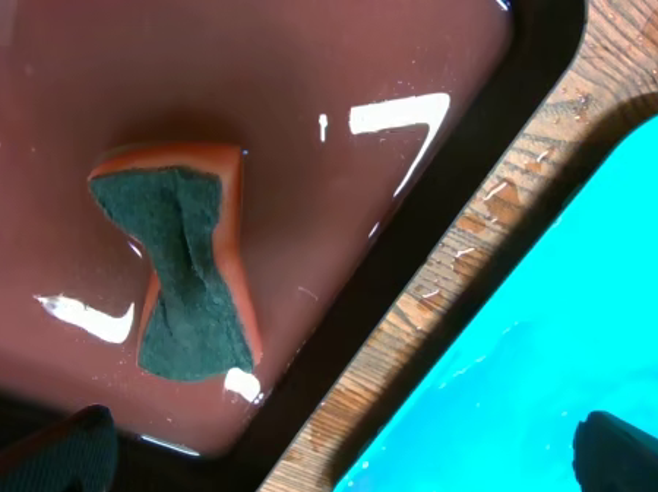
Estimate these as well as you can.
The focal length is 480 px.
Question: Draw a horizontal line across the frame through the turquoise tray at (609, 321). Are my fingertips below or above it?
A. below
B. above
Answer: A. below

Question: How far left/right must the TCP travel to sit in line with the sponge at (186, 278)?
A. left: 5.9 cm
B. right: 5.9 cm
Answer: A. left: 5.9 cm

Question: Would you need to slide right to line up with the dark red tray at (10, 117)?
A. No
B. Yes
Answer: A. No

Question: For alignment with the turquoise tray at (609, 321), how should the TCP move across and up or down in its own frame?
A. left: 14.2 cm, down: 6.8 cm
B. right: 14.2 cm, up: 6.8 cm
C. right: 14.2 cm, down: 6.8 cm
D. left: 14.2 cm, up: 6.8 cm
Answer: C. right: 14.2 cm, down: 6.8 cm

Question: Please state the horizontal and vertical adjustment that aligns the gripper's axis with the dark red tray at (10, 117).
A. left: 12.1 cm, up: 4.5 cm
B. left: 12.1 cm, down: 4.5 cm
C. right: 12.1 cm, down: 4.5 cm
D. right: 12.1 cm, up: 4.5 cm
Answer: A. left: 12.1 cm, up: 4.5 cm

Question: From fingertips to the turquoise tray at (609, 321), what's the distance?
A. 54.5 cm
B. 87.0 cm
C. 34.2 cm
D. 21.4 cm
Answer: D. 21.4 cm

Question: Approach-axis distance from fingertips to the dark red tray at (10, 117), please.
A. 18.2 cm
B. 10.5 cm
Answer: B. 10.5 cm

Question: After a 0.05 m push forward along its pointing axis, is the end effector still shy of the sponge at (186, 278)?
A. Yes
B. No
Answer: A. Yes

